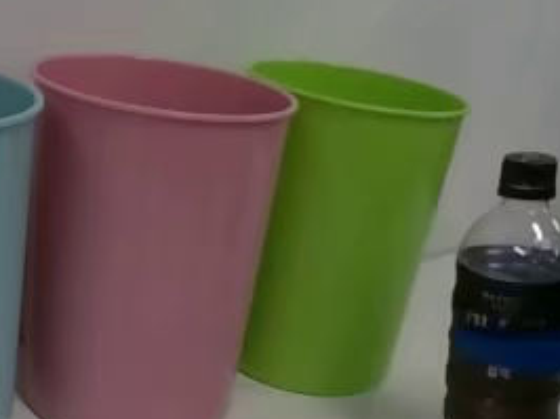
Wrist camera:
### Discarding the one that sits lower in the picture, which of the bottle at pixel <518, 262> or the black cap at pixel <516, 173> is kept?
the black cap

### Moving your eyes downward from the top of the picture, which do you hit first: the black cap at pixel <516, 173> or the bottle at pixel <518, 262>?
the black cap

